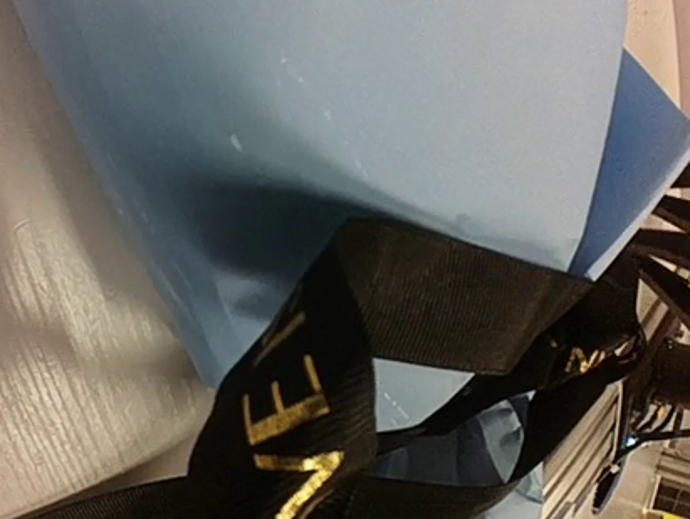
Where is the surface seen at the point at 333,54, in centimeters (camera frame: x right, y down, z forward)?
(-0.1, -3.0, 8.1)

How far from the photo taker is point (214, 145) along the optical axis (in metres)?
0.082

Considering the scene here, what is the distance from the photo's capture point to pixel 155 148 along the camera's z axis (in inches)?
3.22

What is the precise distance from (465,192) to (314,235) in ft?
0.100

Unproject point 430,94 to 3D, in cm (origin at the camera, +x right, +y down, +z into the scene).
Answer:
(1.5, -2.7, 9.2)

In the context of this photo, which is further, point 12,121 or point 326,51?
point 12,121

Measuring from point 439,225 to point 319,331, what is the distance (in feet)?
0.117

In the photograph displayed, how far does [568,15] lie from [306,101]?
5.3cm

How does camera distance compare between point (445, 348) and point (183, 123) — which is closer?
point (183, 123)

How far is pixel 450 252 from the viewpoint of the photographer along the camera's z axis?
0.352 feet

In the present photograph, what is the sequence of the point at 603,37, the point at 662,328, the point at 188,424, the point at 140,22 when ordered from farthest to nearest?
1. the point at 662,328
2. the point at 188,424
3. the point at 603,37
4. the point at 140,22

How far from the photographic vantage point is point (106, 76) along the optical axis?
0.075 m

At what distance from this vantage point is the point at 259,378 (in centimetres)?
8.3

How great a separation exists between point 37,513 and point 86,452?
0.072 ft

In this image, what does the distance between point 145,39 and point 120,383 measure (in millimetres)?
97

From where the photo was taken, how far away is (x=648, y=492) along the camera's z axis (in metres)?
0.718

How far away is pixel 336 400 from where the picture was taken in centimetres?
7.8

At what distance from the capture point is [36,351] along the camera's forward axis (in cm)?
12.0

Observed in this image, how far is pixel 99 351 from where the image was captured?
0.434ft

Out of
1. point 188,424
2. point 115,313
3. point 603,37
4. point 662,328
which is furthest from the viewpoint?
point 662,328

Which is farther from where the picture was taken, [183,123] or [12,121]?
[12,121]

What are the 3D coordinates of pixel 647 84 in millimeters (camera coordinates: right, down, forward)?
(81, -45, 134)

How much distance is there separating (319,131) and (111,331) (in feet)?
0.268
